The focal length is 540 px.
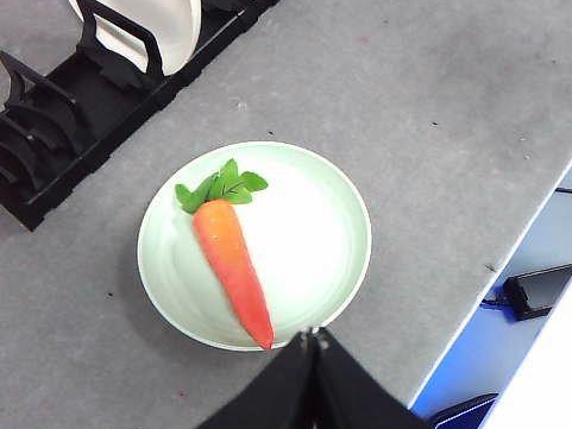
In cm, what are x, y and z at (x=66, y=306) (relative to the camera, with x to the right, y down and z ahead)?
(-19.0, 8.0, 47.8)

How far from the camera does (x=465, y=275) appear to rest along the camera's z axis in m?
0.47

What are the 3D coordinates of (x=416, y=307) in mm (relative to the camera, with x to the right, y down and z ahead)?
(112, 79, 454)

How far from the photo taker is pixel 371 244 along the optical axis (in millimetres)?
487

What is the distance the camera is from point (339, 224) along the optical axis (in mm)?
490

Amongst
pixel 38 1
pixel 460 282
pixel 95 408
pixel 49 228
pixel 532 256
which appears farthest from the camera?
pixel 532 256

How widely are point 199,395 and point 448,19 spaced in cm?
48.5

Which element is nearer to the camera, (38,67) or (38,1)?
(38,67)

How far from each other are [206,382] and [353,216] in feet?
0.62

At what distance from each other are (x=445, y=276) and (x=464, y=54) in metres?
0.27

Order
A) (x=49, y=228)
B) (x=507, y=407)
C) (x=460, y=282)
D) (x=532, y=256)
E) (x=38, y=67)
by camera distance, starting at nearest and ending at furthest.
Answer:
(x=507, y=407), (x=460, y=282), (x=49, y=228), (x=38, y=67), (x=532, y=256)

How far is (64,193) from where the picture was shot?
529mm

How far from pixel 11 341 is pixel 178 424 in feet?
0.54

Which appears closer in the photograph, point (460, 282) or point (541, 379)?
point (541, 379)

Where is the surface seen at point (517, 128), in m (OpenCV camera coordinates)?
(0.234, -0.086, 0.540)

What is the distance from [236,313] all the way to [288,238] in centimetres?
8.5

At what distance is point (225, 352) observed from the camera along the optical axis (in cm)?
44.7

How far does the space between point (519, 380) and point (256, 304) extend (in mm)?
216

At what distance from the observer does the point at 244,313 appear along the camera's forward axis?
445mm

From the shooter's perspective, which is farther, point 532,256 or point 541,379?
point 532,256

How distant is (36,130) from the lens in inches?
21.53

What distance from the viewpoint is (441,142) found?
538mm

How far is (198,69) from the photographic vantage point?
0.59 m
